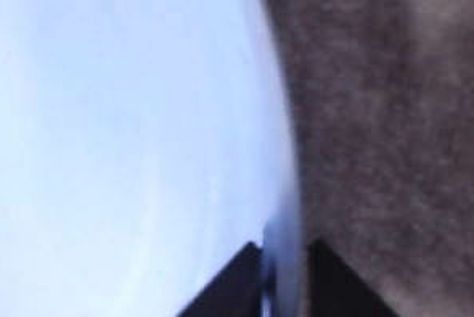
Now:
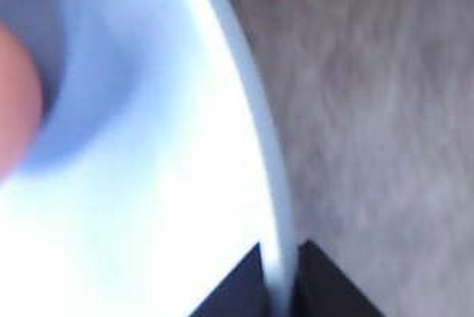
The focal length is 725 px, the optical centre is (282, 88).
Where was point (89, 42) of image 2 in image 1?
out of view
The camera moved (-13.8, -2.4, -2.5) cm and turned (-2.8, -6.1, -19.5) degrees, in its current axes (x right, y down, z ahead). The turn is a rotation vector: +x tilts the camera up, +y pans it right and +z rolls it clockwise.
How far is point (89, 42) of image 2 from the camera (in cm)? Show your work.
Same point in image 1: out of view, so can't triangulate
Depth by eye ~ 15.1 cm
